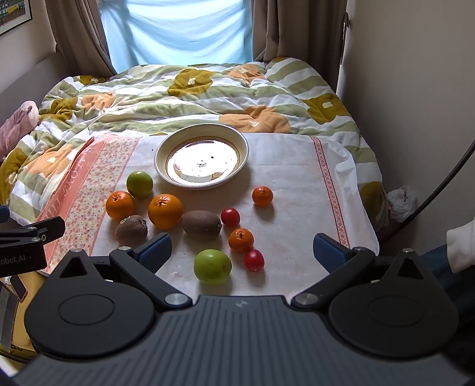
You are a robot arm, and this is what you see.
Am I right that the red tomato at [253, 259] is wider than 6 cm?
nope
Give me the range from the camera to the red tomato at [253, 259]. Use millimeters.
307 mm
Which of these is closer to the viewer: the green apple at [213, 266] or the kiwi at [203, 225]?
the green apple
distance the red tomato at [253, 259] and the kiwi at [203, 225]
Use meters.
0.091 m
